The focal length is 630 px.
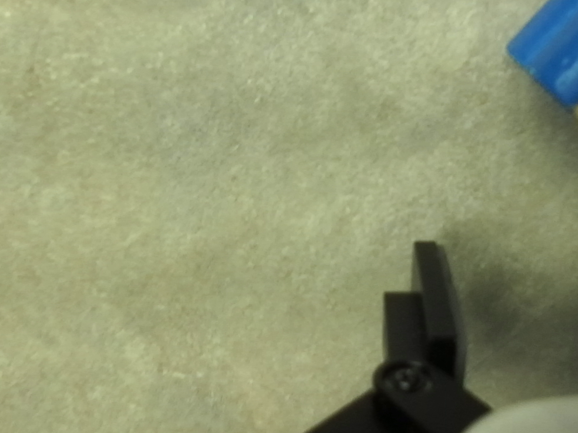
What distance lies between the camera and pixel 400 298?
134mm

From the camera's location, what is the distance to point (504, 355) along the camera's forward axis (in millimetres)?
177

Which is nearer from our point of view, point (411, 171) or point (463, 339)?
point (463, 339)

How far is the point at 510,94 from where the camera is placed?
0.145 metres

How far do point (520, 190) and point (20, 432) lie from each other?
0.167 meters

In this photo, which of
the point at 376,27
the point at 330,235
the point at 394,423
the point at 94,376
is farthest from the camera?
the point at 94,376

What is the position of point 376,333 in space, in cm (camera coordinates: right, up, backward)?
(2.5, -3.4, -17.7)

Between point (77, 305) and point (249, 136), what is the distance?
7.0 centimetres

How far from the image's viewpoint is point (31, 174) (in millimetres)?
163

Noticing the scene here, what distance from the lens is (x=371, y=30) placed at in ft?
0.464

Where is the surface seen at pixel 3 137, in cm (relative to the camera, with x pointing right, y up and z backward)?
(-6.8, 1.9, -16.0)

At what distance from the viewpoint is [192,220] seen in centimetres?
16.6

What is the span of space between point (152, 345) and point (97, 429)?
0.039m

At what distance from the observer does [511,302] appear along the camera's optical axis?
0.169 metres

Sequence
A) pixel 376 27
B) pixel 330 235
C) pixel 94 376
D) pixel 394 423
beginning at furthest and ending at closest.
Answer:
pixel 94 376, pixel 330 235, pixel 376 27, pixel 394 423

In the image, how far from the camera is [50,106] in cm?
15.5

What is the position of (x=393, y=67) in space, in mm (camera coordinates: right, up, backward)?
(24, 34, -144)

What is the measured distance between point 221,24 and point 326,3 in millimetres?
24

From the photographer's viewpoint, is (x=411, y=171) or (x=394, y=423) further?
(x=411, y=171)

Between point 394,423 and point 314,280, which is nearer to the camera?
point 394,423

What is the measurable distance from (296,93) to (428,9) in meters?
0.035

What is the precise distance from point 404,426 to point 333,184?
0.074 meters

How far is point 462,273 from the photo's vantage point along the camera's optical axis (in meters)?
0.166
